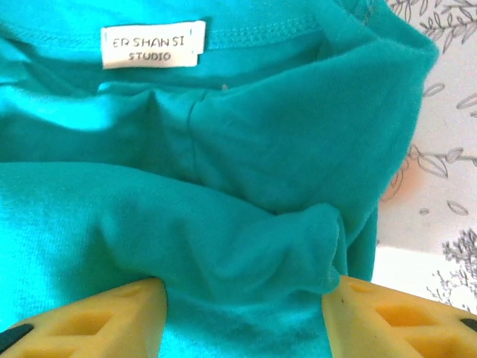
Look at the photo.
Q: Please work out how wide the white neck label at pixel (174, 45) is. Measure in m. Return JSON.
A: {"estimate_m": 0.016}
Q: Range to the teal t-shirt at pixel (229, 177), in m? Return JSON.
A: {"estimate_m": 0.098}
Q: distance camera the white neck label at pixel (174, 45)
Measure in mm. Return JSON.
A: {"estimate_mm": 113}
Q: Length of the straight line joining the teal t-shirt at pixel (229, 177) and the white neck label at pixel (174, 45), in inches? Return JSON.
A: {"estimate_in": 2.3}
